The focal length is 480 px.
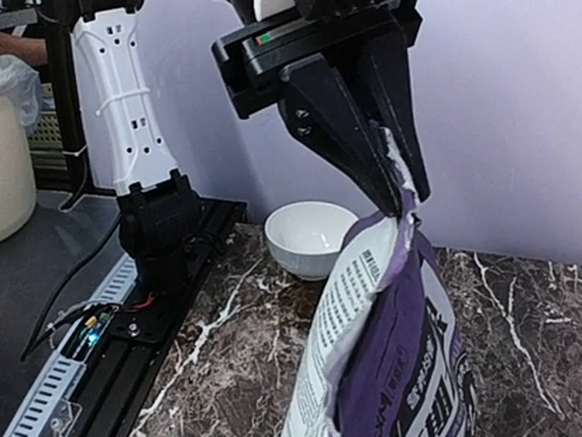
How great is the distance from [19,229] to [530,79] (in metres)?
0.784

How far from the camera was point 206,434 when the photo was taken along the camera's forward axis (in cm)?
41.2

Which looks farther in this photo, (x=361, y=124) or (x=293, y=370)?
(x=293, y=370)

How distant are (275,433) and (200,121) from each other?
0.478 metres

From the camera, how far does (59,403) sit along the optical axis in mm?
427

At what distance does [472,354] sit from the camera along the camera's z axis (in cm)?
49.4

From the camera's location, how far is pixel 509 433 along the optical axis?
1.320 ft

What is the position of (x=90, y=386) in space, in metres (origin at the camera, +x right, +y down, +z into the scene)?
(-0.210, 0.169, 0.450)

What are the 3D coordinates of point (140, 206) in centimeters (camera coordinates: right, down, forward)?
(-15.3, -1.3, 47.6)

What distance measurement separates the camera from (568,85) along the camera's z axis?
56.3cm

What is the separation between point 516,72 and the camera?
575 mm

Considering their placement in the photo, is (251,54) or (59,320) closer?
(251,54)

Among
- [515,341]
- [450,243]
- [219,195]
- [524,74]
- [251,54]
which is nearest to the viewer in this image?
[251,54]

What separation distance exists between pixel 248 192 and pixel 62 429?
18.30 inches

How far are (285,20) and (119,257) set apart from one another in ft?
1.682

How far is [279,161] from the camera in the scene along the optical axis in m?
0.727

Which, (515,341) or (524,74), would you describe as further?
(524,74)

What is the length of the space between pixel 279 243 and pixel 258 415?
0.226m

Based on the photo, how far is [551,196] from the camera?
64.7cm

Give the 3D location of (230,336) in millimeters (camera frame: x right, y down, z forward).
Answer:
(-68, 129, 522)

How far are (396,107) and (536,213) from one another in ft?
1.860

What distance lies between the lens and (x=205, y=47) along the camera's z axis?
0.659 metres

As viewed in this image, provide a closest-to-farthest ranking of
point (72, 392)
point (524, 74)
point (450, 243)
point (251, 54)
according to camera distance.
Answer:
point (251, 54), point (72, 392), point (524, 74), point (450, 243)
